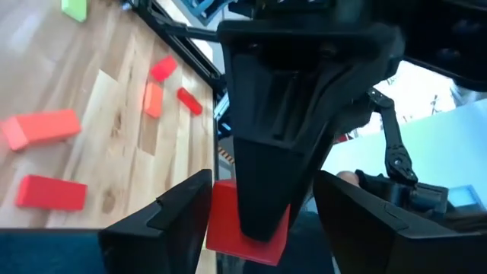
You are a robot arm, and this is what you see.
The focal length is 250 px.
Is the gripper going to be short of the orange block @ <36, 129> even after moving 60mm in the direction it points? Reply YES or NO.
YES

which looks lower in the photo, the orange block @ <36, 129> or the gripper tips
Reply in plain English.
The gripper tips are lower in the photo.

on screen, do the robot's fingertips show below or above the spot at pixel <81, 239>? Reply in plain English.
In the image, the robot's fingertips are above the spot at pixel <81, 239>.

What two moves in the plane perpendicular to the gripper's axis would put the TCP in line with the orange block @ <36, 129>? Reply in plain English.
Move the gripper 232mm left and 22mm down.

